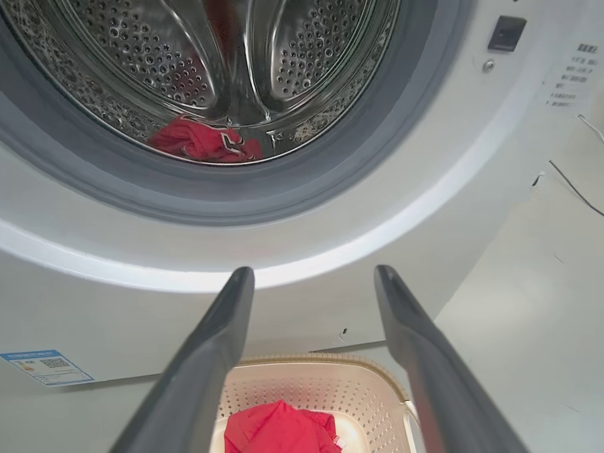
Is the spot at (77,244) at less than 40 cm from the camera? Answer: Yes
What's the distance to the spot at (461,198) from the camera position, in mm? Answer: Roughly 277 mm
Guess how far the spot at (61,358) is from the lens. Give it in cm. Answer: Roughly 34.7 cm
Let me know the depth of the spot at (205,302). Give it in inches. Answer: Roughly 12.5 in
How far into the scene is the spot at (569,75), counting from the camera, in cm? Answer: Roughly 21.0 cm
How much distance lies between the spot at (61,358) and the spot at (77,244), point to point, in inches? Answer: Roughly 7.3 in
